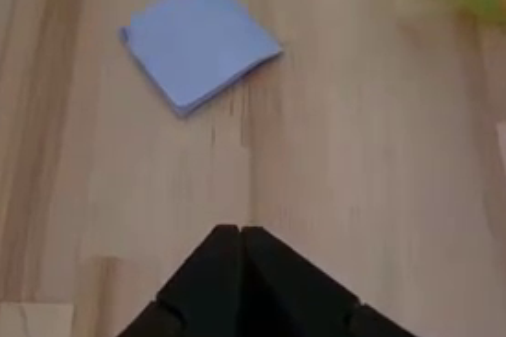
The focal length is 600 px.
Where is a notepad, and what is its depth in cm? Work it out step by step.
Location: (199, 45)
Edge pixels: (145, 74), (245, 8)
Size in the image = sqrt((245 - 145)**2 + (74 - 8)**2) = 120 px
True size ~ 7.7 cm
Distance from the camera = focal length * true size / size in the image = 600 * 7.7 / 120 = 38.5 cm
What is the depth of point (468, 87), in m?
0.342
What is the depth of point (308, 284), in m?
0.080
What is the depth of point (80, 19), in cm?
39.0
